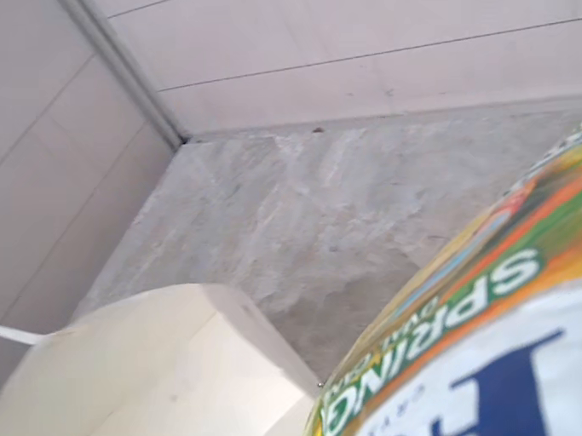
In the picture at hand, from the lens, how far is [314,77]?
2.506 ft

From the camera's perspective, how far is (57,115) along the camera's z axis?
86.5 centimetres

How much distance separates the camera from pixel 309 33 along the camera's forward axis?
71.9 centimetres

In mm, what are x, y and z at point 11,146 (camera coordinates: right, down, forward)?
(-371, -84, 819)

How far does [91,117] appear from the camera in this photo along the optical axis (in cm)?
90.4

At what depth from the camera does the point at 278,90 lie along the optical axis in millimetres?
810

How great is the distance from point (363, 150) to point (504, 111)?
174 mm

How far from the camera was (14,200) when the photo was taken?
82.1 cm

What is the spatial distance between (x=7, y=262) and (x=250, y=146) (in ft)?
1.187

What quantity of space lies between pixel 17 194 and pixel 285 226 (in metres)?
0.387

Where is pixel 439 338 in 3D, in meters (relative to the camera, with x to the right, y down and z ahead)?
(0.022, 0.017, 0.081)

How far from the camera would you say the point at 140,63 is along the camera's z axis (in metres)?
0.886

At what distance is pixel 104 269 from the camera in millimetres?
836

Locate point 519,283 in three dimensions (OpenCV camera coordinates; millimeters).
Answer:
(31, 9, 76)

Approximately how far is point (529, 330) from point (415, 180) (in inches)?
23.03

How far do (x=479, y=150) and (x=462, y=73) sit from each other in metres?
0.100

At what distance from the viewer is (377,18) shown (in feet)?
2.179
